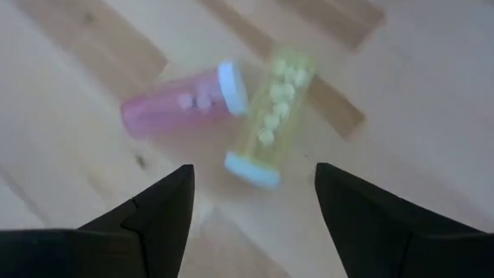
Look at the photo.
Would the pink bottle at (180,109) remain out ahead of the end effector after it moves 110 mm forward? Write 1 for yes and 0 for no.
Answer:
0
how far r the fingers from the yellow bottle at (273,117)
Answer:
42 mm.
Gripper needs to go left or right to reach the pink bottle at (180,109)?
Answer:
Left.
